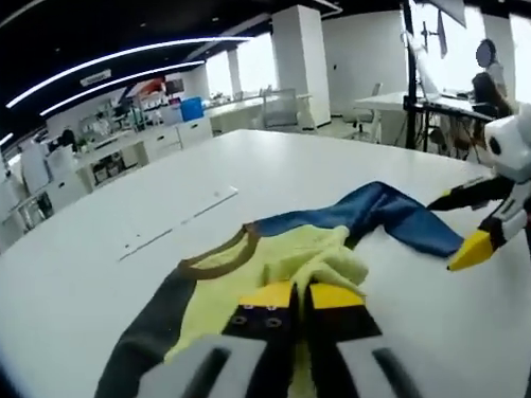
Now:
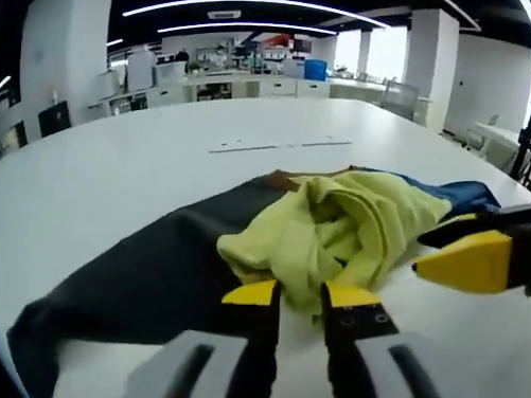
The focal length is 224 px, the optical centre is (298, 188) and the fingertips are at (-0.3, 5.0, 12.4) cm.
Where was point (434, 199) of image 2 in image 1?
[331, 232]
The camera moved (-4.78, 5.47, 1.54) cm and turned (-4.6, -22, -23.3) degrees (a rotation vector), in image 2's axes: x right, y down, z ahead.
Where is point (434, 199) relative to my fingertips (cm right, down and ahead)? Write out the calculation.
Match in image 1: (331, 232)
Lens distortion: large, but it has little effect on this depth
With the camera's turn undone = (331, 232) rotated by (4.6, 22, 23.3) degrees = (405, 247)
Parallax in y = 247 - 199 = 48 px
Pixels from centre = 247 - 188 = 59 px
Depth = (focal length * move down - pixels from centre * move ahead) / parallax = (224 * 5.47 - 59 * 1.54) / 48 = (1225.28 - 90.86) / 48 = 1134.42 / 48 = 23.6 cm
Right of the camera ≈ 16.5 cm
Down from the camera ≈ 1.3 cm
Offset = (right, down, depth) - fingertips = (16.5, 1.3, 23.6) - (-0.3, 5.0, 12.4) = (16.8, -3.7, 11.2) cm
If I closed now, would that point be between the fingertips? no
